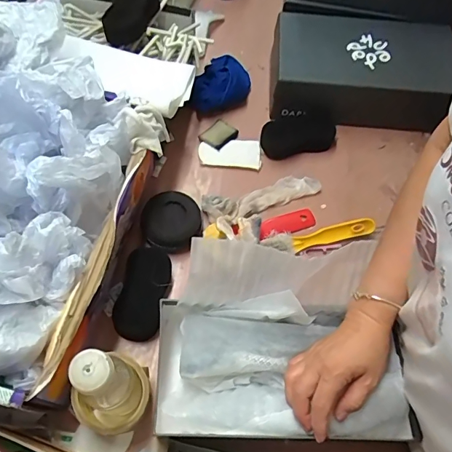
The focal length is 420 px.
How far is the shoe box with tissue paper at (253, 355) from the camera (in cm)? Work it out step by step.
Opposite edges: (157, 363), (401, 368)
True size ≈ 29.7 cm
Apparent size = √((401 − 157)² + (368 − 363)²) = 244 px
Depth = focal length × true size / apparent size = 420 × 29.7 / 244 = 51.1 cm
